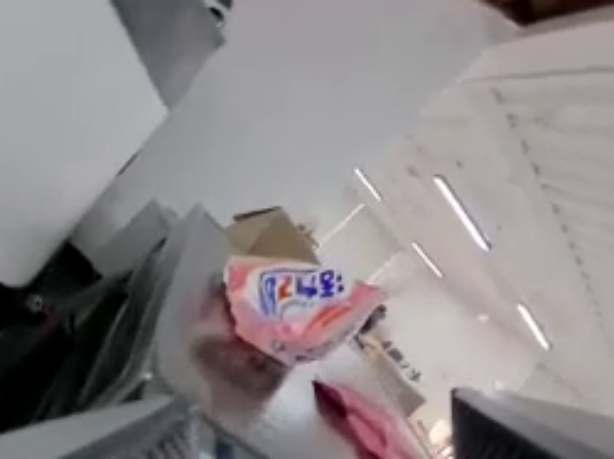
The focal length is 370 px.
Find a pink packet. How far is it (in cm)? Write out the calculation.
Position in the image: (293, 312)
Edges: (228, 305), (365, 319)
Apparent size = sqrt((365 - 228)^2 + (319 - 305)^2) = 138 px
Actual size: about 15.6 cm
Distance from the camera = focal length * actual size / apparent size = 370 * 15.6 / 138 = 41.8 cm
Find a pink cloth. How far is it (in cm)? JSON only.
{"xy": [352, 413], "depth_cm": 46.1}
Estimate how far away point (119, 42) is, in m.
0.295
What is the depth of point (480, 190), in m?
3.748
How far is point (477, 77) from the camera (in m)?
2.125
